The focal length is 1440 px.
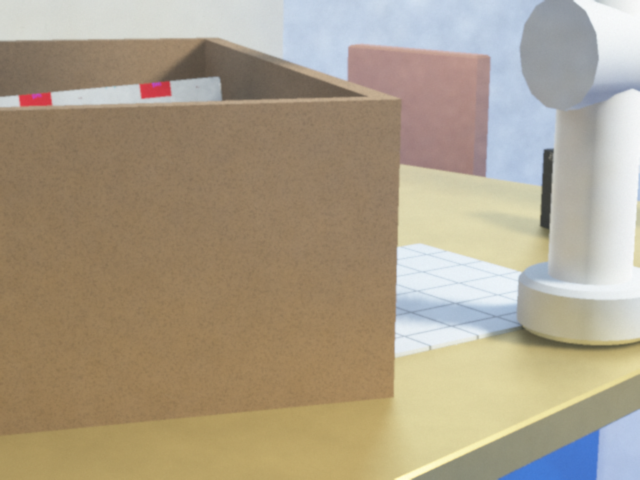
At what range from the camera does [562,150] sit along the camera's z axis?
91.5 cm

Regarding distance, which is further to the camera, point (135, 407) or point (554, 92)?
point (554, 92)

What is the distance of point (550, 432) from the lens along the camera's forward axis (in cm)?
80.0

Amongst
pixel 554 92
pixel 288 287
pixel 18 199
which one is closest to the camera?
pixel 18 199

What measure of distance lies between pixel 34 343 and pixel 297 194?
0.159 meters

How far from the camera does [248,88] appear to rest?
101.9 centimetres

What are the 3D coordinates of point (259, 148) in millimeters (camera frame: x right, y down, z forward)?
(-32, -48, 759)

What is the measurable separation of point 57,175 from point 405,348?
272 millimetres

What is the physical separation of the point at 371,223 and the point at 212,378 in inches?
4.77

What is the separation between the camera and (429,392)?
82.5cm

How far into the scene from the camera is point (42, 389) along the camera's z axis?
75.0 centimetres

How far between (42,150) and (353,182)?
0.553ft

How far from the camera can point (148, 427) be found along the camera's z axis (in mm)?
763

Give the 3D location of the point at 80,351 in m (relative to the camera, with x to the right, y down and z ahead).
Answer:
(-0.125, 0.058, 0.752)

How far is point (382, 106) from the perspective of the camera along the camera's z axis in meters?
0.776

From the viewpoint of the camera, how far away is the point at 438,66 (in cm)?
231.3

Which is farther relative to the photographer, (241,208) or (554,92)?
(554,92)

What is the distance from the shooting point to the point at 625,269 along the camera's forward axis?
925 millimetres

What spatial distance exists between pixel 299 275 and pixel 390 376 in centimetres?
8.3

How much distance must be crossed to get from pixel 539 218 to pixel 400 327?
15.67 inches

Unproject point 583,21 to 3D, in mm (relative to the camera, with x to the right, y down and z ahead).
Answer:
(160, -132, 870)

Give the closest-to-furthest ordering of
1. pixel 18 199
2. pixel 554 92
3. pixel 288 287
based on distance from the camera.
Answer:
pixel 18 199 → pixel 288 287 → pixel 554 92
